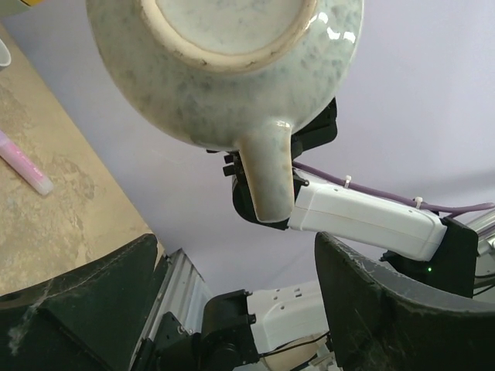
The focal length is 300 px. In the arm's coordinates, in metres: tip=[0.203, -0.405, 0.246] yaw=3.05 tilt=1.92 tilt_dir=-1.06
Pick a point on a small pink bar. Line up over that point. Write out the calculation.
Small pink bar: at (11, 152)
Going straight down, the gripper lands: left of the picture
Error right in the picture ≈ -0.177 m (measured in the arm's xy plane; from this camera angle, the point appears right of the landing spot)
Error up in the picture ≈ 0.216 m
Picture right, in the arm's axes = (cos(yaw), sin(yaw)) = (cos(3.05), sin(3.05)) = (-0.996, 0.091)
Picture up, in the arm's axes = (-sin(yaw), cos(yaw)) = (-0.091, -0.996)
Move = error right × picture right + error up × picture up = -0.177 × (-0.996, 0.091) + 0.216 × (-0.091, -0.996) = (0.157, -0.231) m
New position = tip + move = (0.203, -0.405) + (0.157, -0.231) = (0.360, -0.636) m
Length of the move = √(0.157² + (-0.231)²) = 0.279 m
Lined up before the move (within 0.02 m)? 0.279 ≥ 0.02, so no
